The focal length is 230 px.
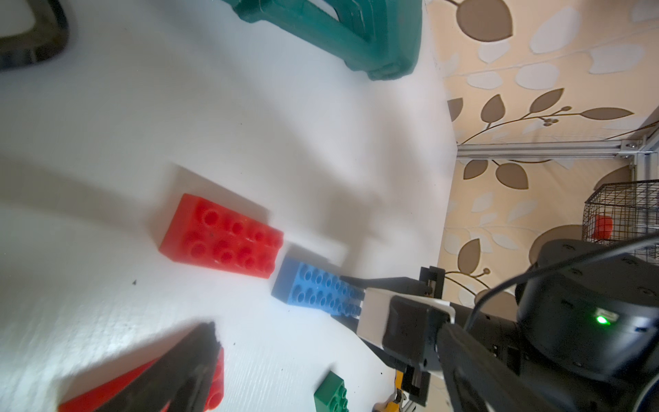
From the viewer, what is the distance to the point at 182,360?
74 millimetres

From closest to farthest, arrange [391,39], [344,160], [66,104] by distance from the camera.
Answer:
[66,104] < [391,39] < [344,160]

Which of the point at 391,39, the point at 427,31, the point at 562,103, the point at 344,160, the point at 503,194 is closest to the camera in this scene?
the point at 391,39

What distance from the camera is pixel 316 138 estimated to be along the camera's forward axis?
20.6 cm

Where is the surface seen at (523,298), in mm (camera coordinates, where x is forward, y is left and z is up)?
(184, -156, -70)

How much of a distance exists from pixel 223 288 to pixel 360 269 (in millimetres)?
188

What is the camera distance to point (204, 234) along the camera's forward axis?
0.119 metres

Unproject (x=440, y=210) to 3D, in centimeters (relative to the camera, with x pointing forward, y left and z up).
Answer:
(62.9, -30.5, -1.4)

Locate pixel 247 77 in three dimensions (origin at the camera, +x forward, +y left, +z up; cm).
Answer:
(14.8, 5.2, 7.7)

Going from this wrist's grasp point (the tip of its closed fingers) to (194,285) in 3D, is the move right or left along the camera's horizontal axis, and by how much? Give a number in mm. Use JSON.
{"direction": "left", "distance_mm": 80}

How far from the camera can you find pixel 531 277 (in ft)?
0.557

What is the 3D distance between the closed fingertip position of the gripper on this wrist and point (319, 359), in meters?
0.187

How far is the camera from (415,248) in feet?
1.601

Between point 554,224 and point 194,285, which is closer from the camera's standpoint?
point 194,285

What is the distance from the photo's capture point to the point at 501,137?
68.1 cm

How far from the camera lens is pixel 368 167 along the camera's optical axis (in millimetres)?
288

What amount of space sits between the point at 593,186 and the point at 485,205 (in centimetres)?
23.7

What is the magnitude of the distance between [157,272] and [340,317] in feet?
0.565

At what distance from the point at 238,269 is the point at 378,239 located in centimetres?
23.5

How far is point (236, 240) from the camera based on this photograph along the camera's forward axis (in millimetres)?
133

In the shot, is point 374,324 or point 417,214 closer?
point 374,324

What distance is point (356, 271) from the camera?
0.294 meters

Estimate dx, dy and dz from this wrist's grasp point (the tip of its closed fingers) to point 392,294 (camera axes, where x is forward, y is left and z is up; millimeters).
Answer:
(54, -41, -4)

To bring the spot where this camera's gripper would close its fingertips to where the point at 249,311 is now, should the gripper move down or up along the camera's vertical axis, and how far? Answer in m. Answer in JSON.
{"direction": "down", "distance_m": 0.023}

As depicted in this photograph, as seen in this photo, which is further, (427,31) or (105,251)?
(427,31)

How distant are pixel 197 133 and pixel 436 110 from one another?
51.6 centimetres

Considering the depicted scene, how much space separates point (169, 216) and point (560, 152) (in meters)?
0.901
